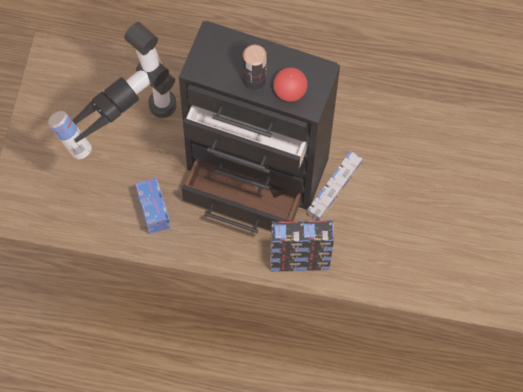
The distance from the camera to the box @ [334, 187] exceeds that to the can @ [254, 67] by 0.56 m.
From where the picture was taken, the spot at pixel [251, 165] is about 3.58 m away.
A straight line from the box @ [334, 187] to the can @ [254, 67] would be 0.65 m long.
The depth of the spot at pixel [145, 71] is 3.70 m.
The distance between the lens and the spot at pixel [241, 190] is 3.95 m.
From where the picture was taken, the spot at pixel [193, 129] is about 3.60 m away.
The camera depth at the spot at pixel [351, 158] is 3.95 m.
Of the spot at pixel [81, 307] and the spot at pixel [234, 202], the one farther from the camera is the spot at pixel [81, 307].
